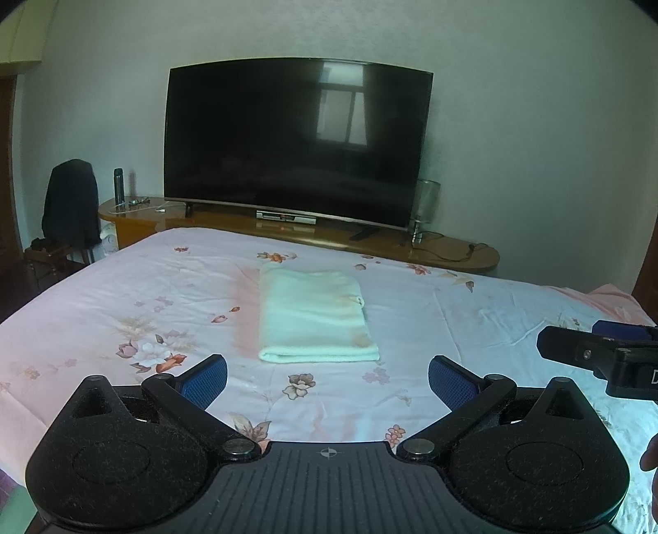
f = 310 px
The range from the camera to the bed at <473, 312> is 0.66 metres.
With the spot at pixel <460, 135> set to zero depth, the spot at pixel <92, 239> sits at 0.40 metres.
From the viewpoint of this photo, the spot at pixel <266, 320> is 0.49 metres away.
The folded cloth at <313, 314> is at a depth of 0.53 metres.
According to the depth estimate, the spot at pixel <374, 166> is 1.19 metres from the camera.
